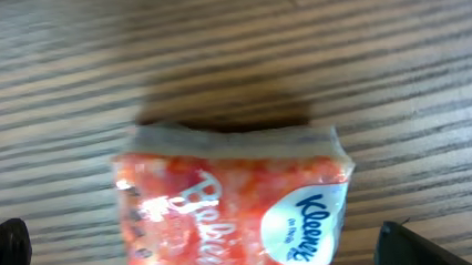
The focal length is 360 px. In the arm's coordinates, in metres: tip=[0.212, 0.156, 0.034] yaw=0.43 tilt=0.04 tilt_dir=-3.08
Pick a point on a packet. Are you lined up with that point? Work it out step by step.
Packet: pixel (234, 196)
Going straight down, the gripper lands at: (203, 205)
Gap right in the picture ≈ 0.009 m
Gap up in the picture ≈ 0.003 m
Picture right, in the arm's axes = (cos(yaw), sin(yaw)) = (cos(0.43), sin(0.43)) = (0.909, 0.417)
Picture up, in the arm's axes = (-sin(yaw), cos(yaw)) = (-0.417, 0.909)
Move = gap right × picture right + gap up × picture up = 0.009 × (0.909, 0.417) + 0.003 × (-0.417, 0.909) = (0.007, 0.006) m
Target = tip + move = (0.212, 0.156) + (0.007, 0.006) = (0.219, 0.162) m
Length of the move = √(0.007² + 0.006²) = 0.009 m
Lined up (within 0.02 m)? 0.009 < 0.02, so yes
